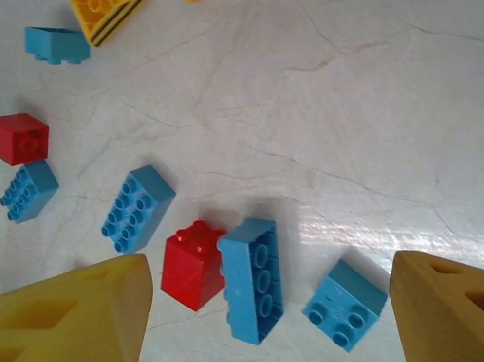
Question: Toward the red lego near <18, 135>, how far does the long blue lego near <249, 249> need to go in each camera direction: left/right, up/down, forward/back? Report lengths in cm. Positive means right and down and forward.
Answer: [-19.9, -6.2, 10.4]

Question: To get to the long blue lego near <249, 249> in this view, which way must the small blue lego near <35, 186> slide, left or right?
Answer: right

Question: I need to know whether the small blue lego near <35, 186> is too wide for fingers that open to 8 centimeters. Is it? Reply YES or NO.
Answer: NO.

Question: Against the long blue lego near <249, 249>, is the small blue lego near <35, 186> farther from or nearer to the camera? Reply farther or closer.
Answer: farther

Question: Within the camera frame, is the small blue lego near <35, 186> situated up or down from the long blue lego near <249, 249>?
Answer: up

